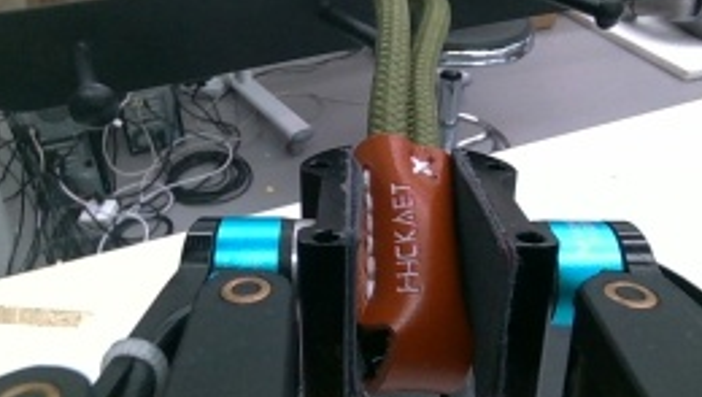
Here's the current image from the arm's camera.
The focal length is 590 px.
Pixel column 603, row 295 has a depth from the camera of 0.069 meters.
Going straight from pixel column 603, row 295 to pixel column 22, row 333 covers 0.348 meters.
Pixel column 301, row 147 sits 1.631 meters from the camera.
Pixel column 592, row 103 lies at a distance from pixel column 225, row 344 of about 1.964 meters.
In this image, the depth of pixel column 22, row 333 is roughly 0.334 meters.
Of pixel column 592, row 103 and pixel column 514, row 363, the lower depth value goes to pixel column 514, row 363.
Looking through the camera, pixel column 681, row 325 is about 0.063 meters away.
